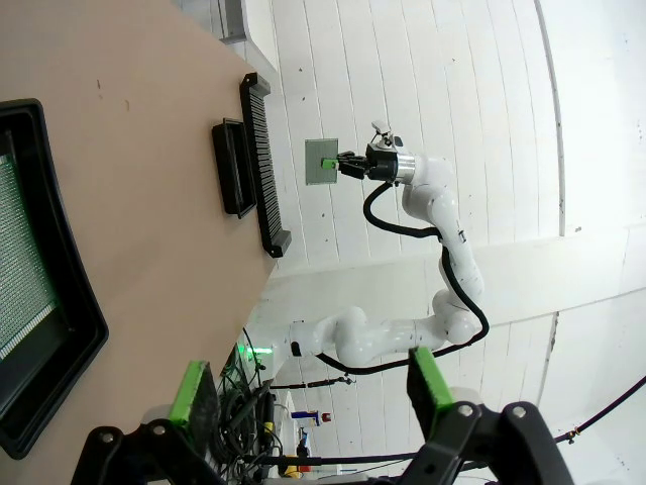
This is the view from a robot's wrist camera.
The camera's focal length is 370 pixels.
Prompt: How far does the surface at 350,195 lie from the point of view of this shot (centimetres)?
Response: 210.9 centimetres.

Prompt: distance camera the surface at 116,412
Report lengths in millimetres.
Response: 273 millimetres.

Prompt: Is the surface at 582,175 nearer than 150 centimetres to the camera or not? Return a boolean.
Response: False

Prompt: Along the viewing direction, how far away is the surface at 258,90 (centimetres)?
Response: 89.6 centimetres.

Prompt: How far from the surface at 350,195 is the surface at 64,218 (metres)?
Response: 1.951 metres.

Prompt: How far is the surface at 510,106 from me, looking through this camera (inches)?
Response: 75.8 inches.

